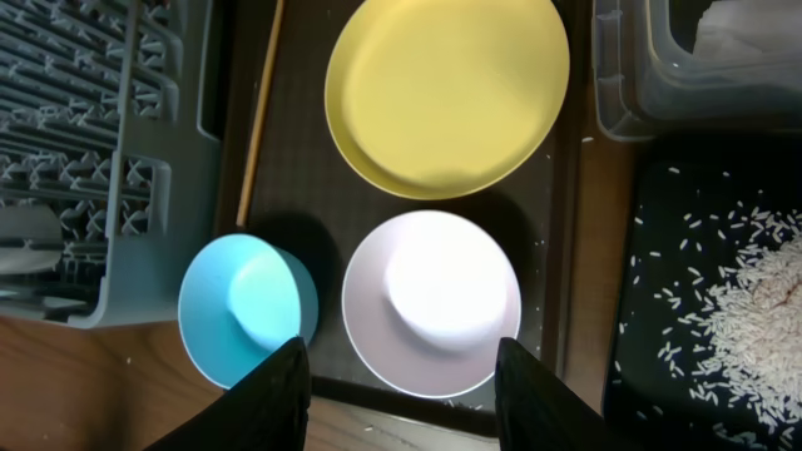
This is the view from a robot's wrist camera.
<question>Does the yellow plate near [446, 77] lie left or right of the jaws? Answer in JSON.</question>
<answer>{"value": "right"}</answer>
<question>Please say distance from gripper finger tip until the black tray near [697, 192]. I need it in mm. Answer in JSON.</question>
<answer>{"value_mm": 253}</answer>
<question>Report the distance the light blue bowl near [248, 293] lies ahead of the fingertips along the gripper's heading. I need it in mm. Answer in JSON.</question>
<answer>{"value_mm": 233}</answer>
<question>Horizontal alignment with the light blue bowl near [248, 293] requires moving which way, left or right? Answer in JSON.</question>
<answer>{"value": "left"}</answer>
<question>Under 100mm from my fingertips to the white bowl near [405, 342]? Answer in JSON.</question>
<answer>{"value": false}</answer>
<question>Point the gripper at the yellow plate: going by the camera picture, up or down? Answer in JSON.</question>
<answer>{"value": "up"}</answer>
